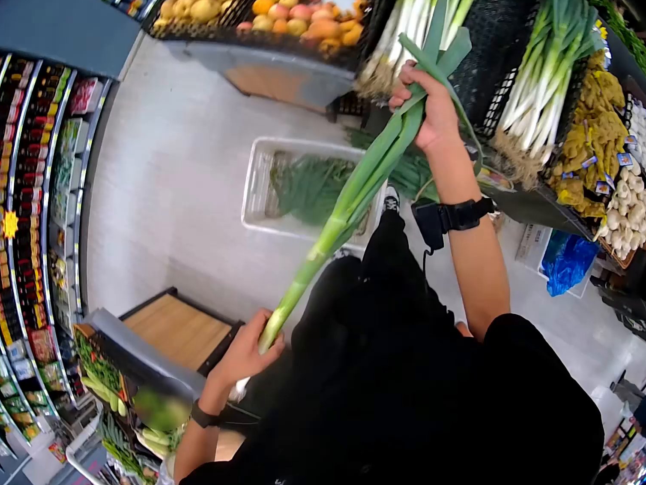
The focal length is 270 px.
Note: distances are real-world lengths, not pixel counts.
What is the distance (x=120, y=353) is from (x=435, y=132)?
1329mm

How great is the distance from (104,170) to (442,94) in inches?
94.02

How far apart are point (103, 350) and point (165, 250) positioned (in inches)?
36.23

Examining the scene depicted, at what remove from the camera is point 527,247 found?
1497mm

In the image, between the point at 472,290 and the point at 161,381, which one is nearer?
the point at 472,290

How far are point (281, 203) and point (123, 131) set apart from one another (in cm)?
146.3

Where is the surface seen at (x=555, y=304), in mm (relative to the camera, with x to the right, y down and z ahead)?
(2017, 509, 1566)

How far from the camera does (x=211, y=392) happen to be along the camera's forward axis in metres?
0.34

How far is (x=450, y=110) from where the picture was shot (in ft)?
0.90

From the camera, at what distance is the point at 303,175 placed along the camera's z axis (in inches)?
58.20

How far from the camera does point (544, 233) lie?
133.9 cm

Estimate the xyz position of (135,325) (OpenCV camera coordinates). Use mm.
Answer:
(-1001, 441, 1103)

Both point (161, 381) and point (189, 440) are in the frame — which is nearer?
point (189, 440)

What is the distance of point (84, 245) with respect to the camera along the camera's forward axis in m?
1.68

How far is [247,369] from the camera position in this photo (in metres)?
0.36

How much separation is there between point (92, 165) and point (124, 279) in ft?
3.44

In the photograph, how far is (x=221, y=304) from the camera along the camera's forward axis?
151.1 centimetres

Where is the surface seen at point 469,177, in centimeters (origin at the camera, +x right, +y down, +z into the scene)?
(19.1, -8.6, 30.0)

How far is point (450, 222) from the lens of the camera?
0.33 metres

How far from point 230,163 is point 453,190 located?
1439 mm
